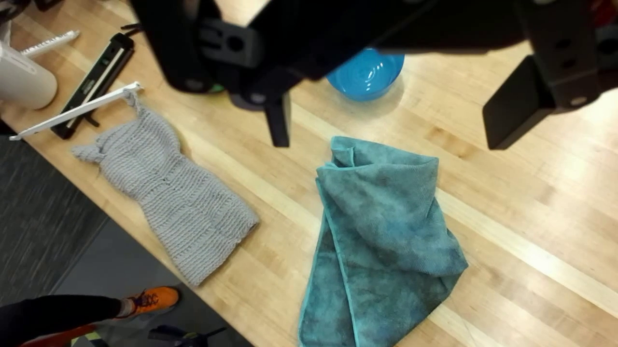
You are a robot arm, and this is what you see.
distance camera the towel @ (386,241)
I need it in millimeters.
365 millimeters

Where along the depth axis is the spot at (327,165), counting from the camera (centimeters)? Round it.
42 centimeters

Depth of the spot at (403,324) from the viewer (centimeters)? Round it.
37 centimeters

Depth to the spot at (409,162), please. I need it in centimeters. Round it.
39 centimeters

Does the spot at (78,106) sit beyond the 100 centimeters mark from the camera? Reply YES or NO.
NO

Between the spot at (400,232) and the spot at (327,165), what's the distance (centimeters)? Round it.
11 centimeters

